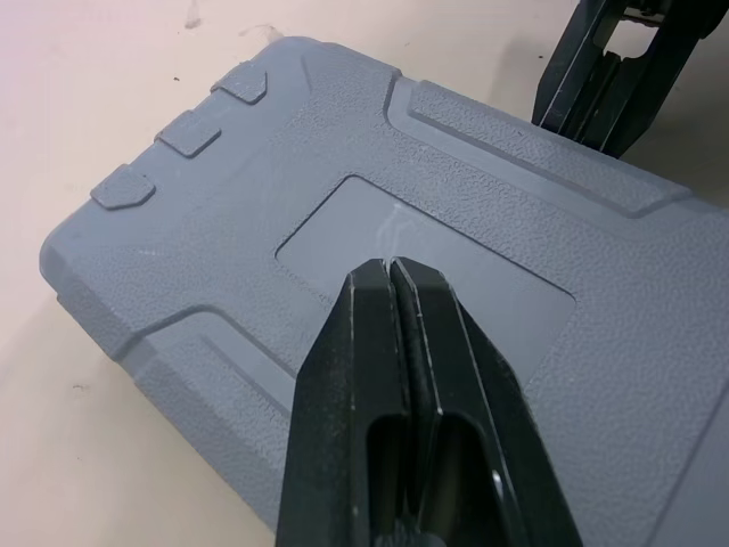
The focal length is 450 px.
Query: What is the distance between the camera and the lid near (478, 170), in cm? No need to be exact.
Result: 11 centimeters
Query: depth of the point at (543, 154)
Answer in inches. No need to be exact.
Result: 4 inches
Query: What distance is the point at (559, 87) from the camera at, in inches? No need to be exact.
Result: 5 inches
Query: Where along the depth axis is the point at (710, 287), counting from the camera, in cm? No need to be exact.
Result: 9 centimeters
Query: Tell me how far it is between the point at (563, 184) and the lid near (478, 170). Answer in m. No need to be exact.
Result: 0.02 meters
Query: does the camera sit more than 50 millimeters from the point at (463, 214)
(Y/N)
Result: Y
